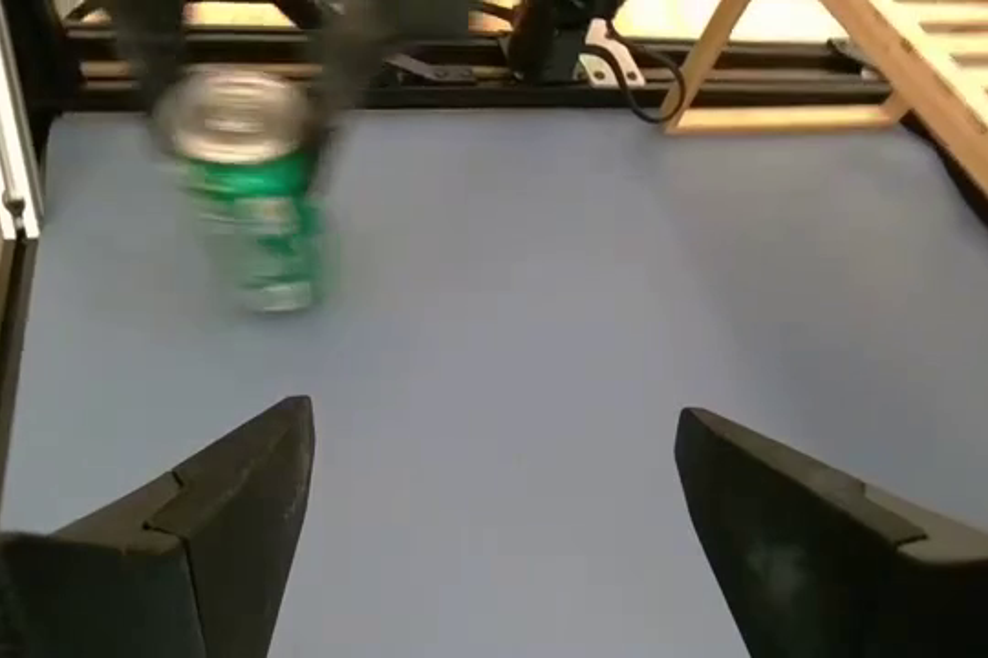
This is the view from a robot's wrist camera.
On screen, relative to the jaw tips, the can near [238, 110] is higher.
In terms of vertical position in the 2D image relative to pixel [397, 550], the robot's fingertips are further up.
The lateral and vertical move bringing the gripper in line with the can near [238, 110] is 10.3 cm to the left and 5.6 cm up.
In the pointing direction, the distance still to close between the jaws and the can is 18.7 cm.
